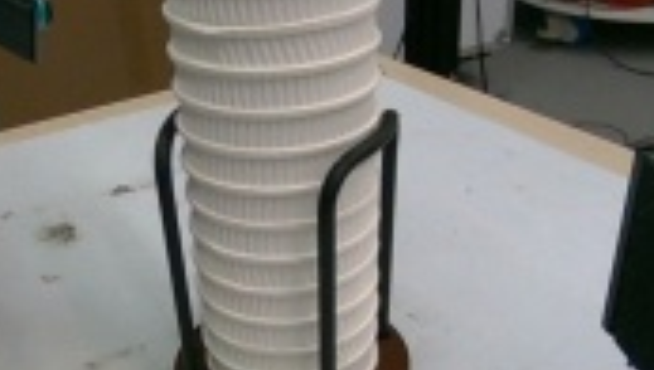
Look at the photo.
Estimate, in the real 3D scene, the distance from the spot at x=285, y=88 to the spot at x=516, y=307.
around 20.4 centimetres
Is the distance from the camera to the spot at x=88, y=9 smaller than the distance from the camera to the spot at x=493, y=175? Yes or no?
no
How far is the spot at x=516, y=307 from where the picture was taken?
around 42.5 centimetres
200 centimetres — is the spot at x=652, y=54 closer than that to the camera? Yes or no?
no
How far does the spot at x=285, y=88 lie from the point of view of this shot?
around 28.0 centimetres
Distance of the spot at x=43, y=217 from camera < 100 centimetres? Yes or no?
yes
